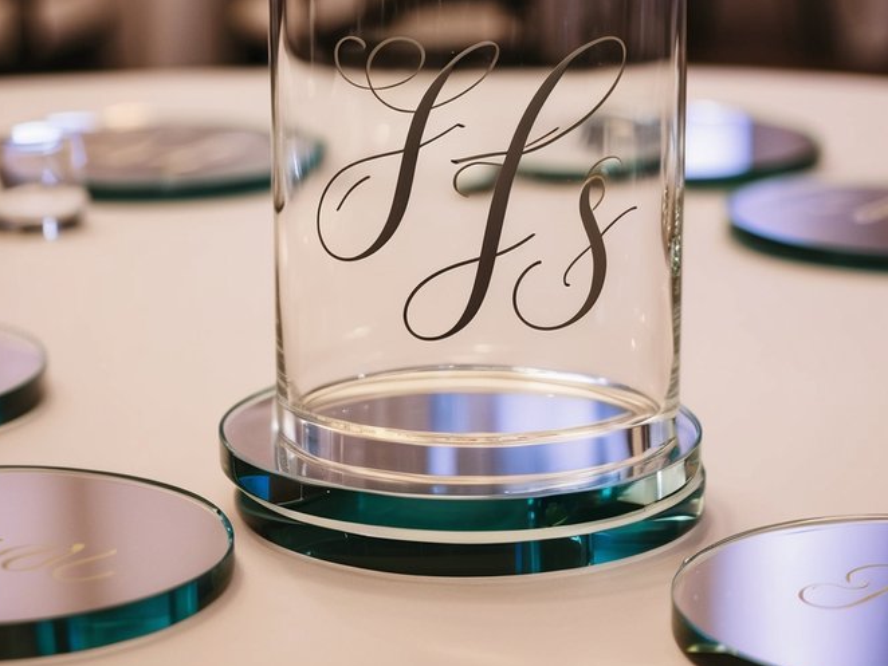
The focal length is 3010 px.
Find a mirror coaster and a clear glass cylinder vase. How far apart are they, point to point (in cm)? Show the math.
Mirror coaster: pixel (455, 519), depth ≈ 67.4 cm
Clear glass cylinder vase: pixel (475, 194), depth ≈ 67.3 cm
Offset in the image plane ≈ 7.3 cm
Depth offset = 67.4 - 67.3 = 0.1 cm
Straight-line distance = √(offset in the image plane² + depth offset²) = √(7.3² + 0.1²) = 7.3 cm
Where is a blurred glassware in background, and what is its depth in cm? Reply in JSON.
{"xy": [38, 180], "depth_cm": 97.3}
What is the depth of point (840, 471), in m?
0.743
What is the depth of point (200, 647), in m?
0.655
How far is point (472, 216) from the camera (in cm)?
67.3
